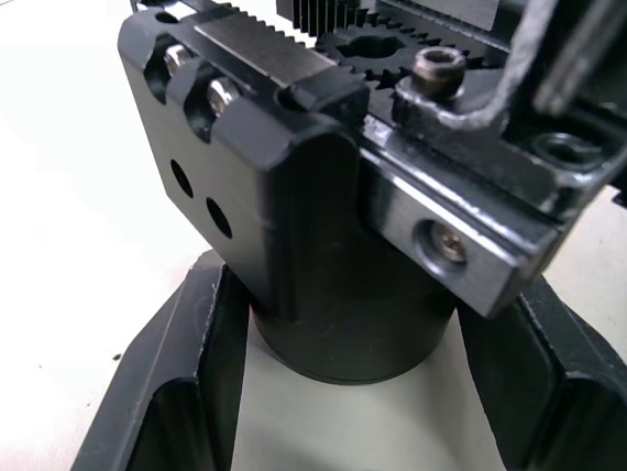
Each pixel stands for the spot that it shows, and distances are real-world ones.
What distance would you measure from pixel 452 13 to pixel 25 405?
0.110 m

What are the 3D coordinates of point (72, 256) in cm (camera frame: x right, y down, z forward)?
(-6.3, 0.6, 11.3)

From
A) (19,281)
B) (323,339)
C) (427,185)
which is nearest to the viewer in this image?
(427,185)

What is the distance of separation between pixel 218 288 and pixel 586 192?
0.055m

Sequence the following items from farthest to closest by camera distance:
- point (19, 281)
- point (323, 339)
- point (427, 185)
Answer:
point (19, 281), point (323, 339), point (427, 185)

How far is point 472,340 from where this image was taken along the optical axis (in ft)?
0.263

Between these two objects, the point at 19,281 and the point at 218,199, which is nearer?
the point at 218,199

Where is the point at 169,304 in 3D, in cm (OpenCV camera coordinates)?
(-2.3, 1.1, 7.0)

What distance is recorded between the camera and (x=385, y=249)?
0.063 m

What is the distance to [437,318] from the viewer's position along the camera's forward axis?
0.082 meters

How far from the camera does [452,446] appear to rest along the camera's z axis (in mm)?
86

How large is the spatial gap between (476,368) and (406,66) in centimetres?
5.4

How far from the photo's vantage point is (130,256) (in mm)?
113

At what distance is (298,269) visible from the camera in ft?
0.195

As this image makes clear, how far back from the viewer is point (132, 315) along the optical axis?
4.04 inches

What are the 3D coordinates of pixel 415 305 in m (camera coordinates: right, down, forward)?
(0.018, 0.012, 0.075)

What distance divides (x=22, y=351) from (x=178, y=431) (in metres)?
0.058

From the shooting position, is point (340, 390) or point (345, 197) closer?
point (345, 197)

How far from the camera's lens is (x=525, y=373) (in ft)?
0.216

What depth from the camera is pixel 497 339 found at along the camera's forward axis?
0.239 ft

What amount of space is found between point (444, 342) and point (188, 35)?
0.081 meters

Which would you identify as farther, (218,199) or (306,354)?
(306,354)
